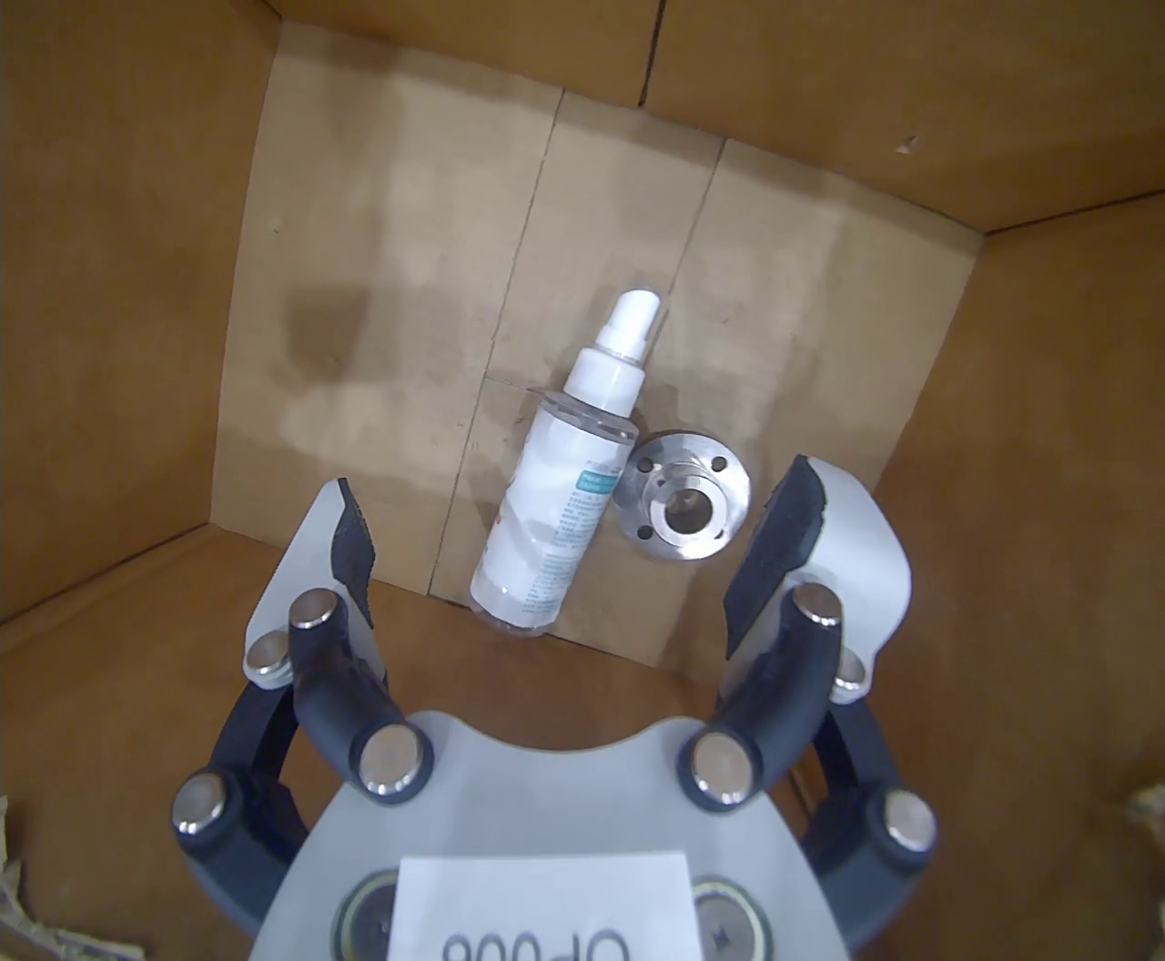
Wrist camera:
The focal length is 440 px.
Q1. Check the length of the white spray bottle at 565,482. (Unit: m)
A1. It measures roughly 0.130 m.

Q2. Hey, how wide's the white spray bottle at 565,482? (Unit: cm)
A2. It measures about 3.6 cm.

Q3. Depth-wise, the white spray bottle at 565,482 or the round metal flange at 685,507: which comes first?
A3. The nearer one is the white spray bottle.

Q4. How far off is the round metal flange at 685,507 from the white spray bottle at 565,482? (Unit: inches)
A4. I get 2.2 in.

